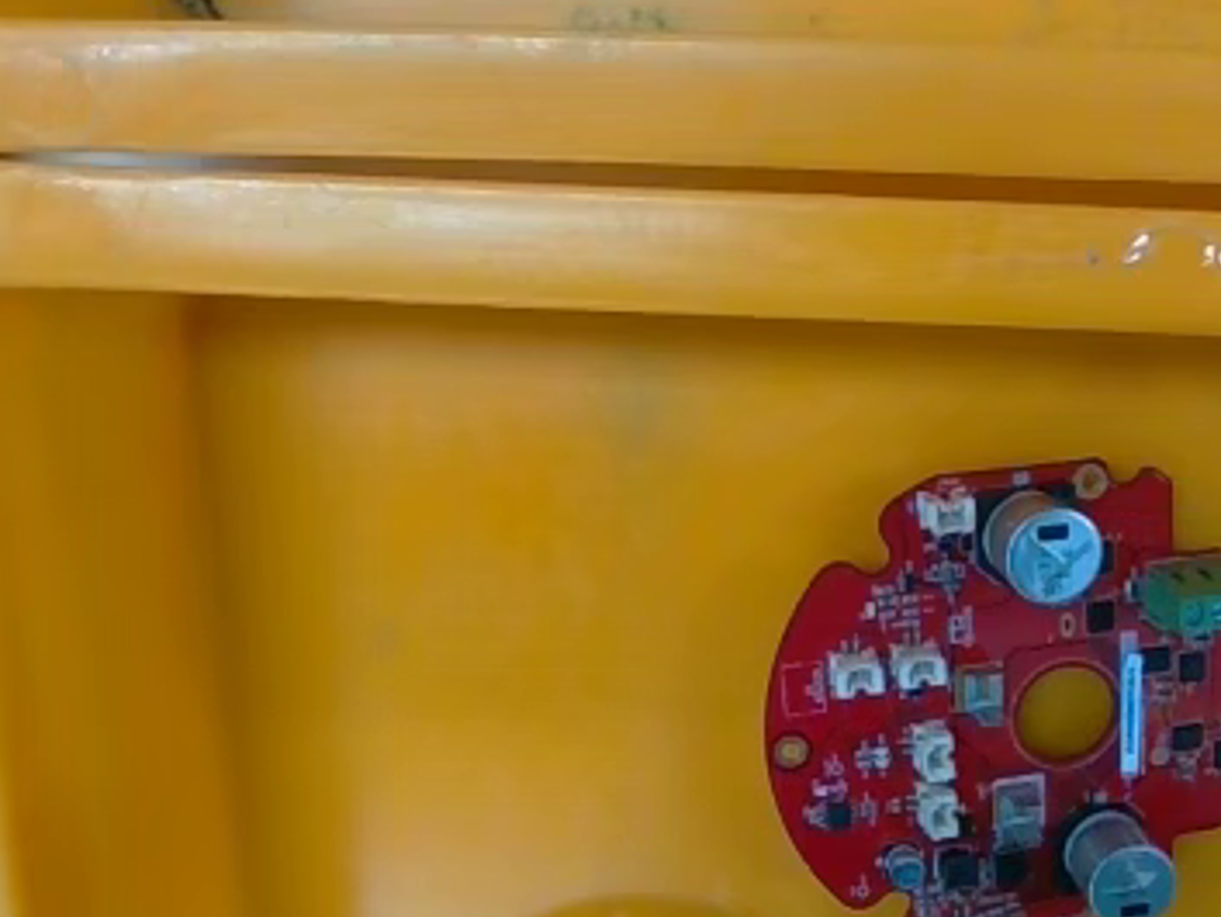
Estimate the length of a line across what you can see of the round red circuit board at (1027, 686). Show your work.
Physical span ~ 8.6 cm
Edges: (815, 875), (1178, 554)
Span in pixels = sqrt((1178 - 815)**2 + (875 - 554)**2) = 485 px
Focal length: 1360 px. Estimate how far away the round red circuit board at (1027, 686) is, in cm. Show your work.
Distance from the camera = focal length * physical span / span in pixels = 1360 * 8.6 / 485 = 24.1 cm
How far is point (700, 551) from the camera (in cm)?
24.5
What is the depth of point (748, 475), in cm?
24.0
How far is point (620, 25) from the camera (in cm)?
22.0
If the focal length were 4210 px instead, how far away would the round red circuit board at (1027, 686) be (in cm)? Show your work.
Distance from the camera = focal length * physical span / span in pixels = 4210 * 8.6 / 485 = 74.7 cm
